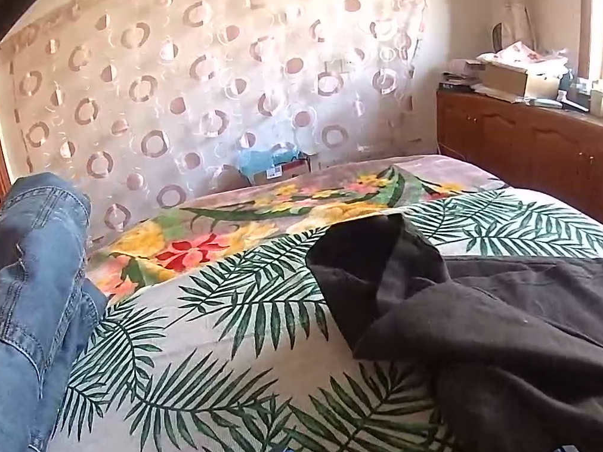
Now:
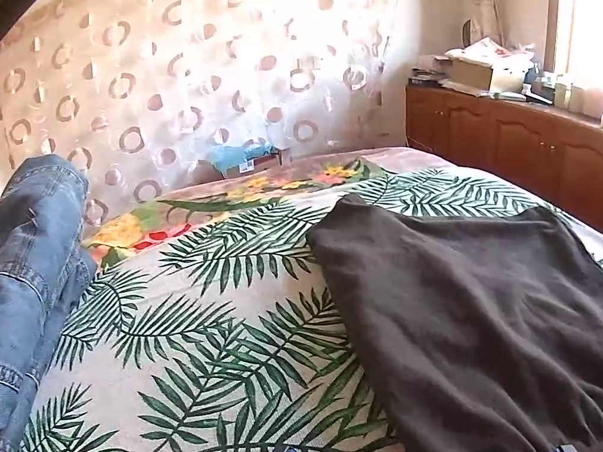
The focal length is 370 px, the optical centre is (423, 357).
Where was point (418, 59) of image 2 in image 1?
[449, 63]
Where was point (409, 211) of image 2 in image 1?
[477, 248]
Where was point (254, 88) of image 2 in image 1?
[280, 91]
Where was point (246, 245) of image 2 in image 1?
[284, 286]
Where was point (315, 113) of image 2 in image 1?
[345, 118]
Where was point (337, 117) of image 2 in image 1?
[367, 122]
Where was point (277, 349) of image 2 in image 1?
[339, 448]
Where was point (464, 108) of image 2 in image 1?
[498, 115]
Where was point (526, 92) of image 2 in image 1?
[562, 99]
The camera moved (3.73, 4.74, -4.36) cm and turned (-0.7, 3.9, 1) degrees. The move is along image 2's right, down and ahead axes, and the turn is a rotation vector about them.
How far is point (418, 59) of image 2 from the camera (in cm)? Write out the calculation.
In image 1: (449, 63)
Lens distortion: too large to triangulate
Depth by eye ≈ 163.2 cm
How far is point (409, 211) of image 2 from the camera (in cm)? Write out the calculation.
In image 1: (477, 248)
Lens distortion: too large to triangulate
Depth by eye ≈ 34.5 cm
